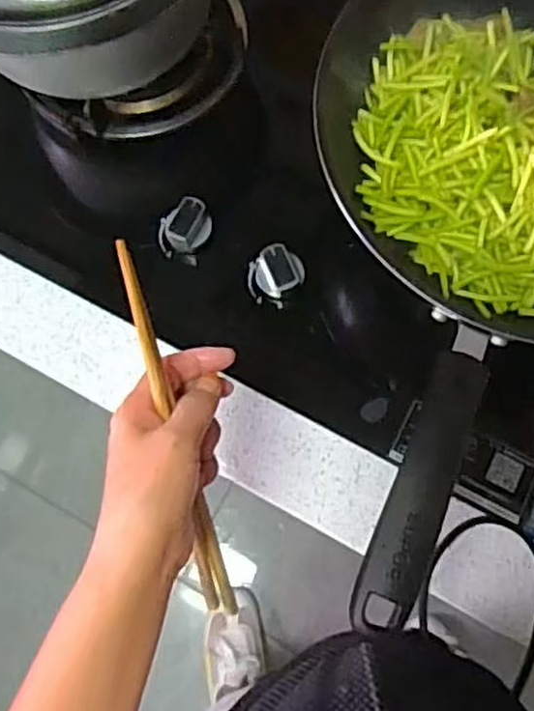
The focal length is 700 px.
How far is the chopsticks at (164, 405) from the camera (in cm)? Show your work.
Endpoints: (114, 242), (224, 613)
Real size ≈ 22.4 cm
Size in pixels = sqrt((224 - 114)^2 + (613 - 242)^2) = 387 px
Depth = focal length * real size / size in pixels = 700 * 22.4 / 387 = 40.5 cm
